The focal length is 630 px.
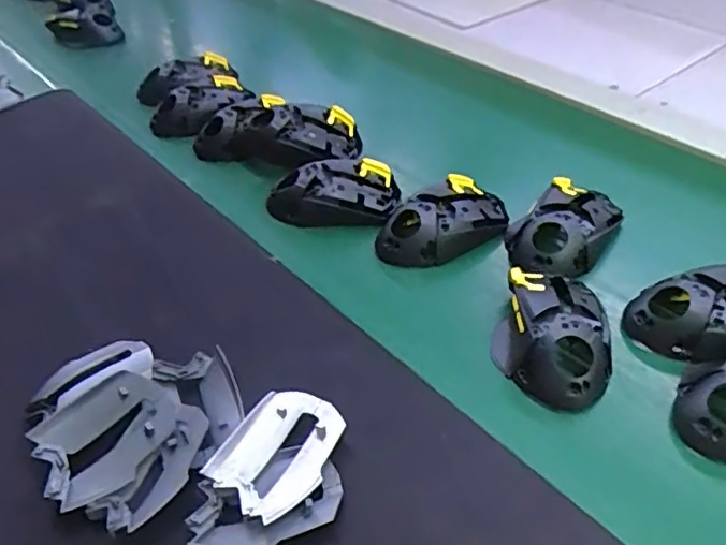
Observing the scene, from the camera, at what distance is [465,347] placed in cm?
45.6

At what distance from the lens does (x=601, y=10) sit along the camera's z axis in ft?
3.437

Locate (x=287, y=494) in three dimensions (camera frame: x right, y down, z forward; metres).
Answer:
(-0.041, 0.121, 0.343)

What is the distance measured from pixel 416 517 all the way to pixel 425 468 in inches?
1.10

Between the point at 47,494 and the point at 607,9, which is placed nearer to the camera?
the point at 47,494

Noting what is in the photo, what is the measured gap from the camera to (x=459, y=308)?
18.92 inches

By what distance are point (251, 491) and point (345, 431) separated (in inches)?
2.42

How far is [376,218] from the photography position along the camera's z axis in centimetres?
54.4

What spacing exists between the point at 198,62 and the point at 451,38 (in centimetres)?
43.7

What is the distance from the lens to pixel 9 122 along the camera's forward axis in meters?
0.716

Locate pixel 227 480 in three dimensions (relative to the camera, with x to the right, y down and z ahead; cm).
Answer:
(-7.5, 11.5, 34.9)

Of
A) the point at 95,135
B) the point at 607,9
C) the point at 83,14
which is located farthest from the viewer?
the point at 607,9

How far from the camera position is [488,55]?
1053mm

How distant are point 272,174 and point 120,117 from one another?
230 mm

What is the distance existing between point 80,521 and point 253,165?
377 millimetres

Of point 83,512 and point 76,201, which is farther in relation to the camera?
point 76,201

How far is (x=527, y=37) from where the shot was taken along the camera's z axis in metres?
1.049

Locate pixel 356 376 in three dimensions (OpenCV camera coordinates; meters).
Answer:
(-0.005, 0.067, 0.407)

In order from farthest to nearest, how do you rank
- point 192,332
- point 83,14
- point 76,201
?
point 83,14
point 76,201
point 192,332

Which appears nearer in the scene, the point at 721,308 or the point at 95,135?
the point at 721,308

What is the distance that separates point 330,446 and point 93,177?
395mm

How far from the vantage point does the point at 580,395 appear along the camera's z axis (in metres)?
0.394

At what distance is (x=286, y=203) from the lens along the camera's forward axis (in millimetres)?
560
